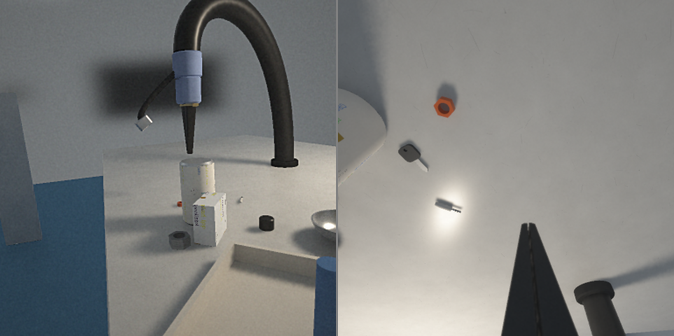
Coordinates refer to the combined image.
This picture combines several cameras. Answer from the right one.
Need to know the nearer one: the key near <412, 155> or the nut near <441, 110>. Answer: nut
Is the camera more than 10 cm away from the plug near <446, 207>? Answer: yes
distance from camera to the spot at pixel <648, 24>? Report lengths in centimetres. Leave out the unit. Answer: 14.6
